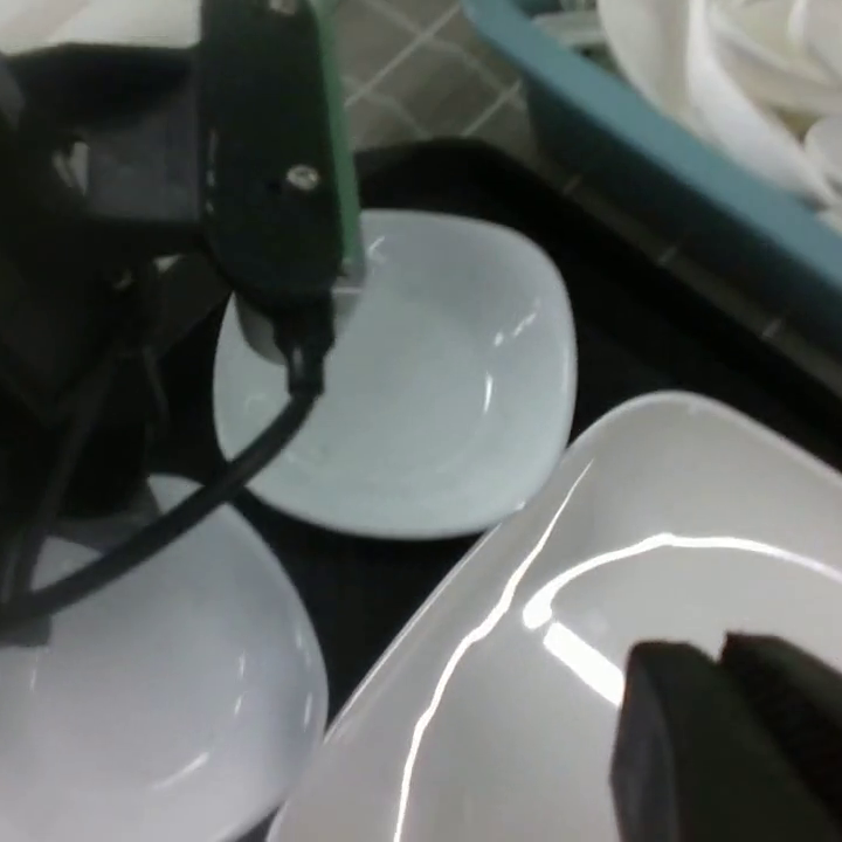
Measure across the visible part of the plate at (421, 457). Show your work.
Real span ≈ 12.3 cm
Edge pixels: (378, 537), (505, 228)
Apparent span = √((505 - 378)² + (537 - 228)²) = 334 px
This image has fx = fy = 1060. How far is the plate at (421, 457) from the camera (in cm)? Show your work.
Distance = focal length × real span / apparent span = 1060 × 12.3 / 334 = 39.0 cm
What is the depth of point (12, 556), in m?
0.245
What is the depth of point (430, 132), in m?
0.435
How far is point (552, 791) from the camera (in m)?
0.344
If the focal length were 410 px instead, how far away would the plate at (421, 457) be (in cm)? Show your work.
Distance = focal length × real span / apparent span = 410 × 12.3 / 334 = 15.1 cm
